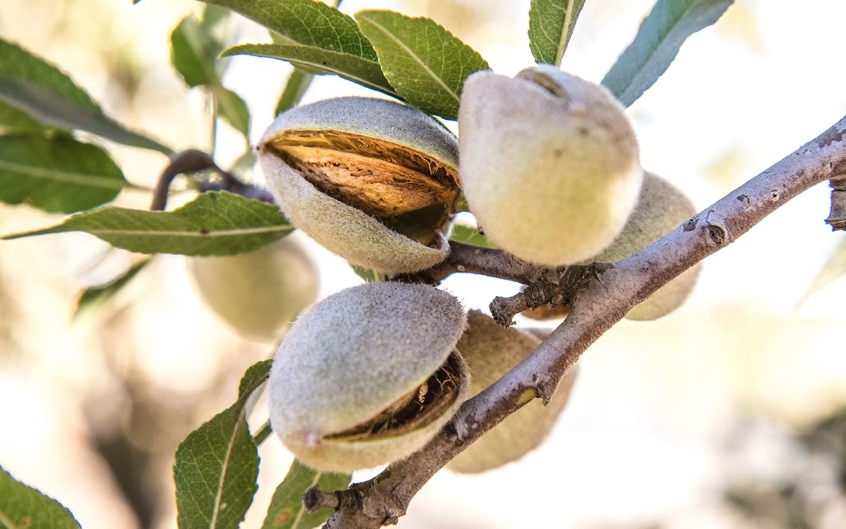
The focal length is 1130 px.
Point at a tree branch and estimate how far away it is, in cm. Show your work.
Pixel: (195, 166)
Endpoints: (159, 176), (269, 191)
Apparent size = √((269 - 159)² + (191 - 176)²) = 111 px
True size ≈ 2.7 cm
Distance from the camera = focal length × true size / apparent size = 1130 × 2.7 / 111 = 27.5 cm
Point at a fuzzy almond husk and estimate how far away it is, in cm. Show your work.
Pixel: (363, 371)
Endpoints: (285, 445), (449, 294)
Apparent size = √((449 - 285)² + (445 - 294)²) = 223 px
True size ≈ 3.5 cm
Distance from the camera = focal length × true size / apparent size = 1130 × 3.5 / 223 = 17.7 cm
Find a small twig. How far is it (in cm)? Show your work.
Pixel: (477, 266)
Endpoints: (394, 278), (545, 268)
Apparent size = √((545 - 394)² + (278 - 268)²) = 151 px
True size ≈ 2.8 cm
Distance from the camera = focal length × true size / apparent size = 1130 × 2.8 / 151 = 21.0 cm
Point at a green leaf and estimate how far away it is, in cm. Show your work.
Pixel: (320, 63)
Endpoints: (227, 49), (395, 91)
Apparent size = √((395 - 227)² + (91 - 49)²) = 173 px
True size ≈ 3.2 cm
Distance from the camera = focal length × true size / apparent size = 1130 × 3.2 / 173 = 20.9 cm
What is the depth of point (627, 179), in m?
0.170
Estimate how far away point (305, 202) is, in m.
0.200
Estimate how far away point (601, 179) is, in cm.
16.7
